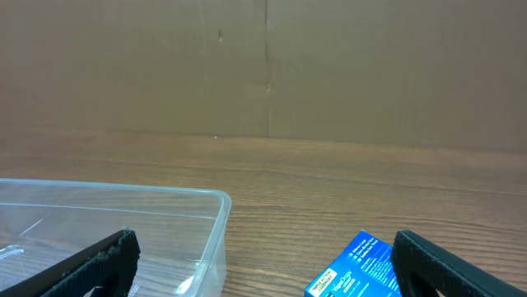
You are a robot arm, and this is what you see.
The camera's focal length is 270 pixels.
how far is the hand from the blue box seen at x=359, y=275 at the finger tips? About 8.5 inches straight-line.
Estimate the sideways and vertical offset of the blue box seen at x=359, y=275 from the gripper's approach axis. It's 3.8 inches to the right and 6.0 inches down in the gripper's frame.
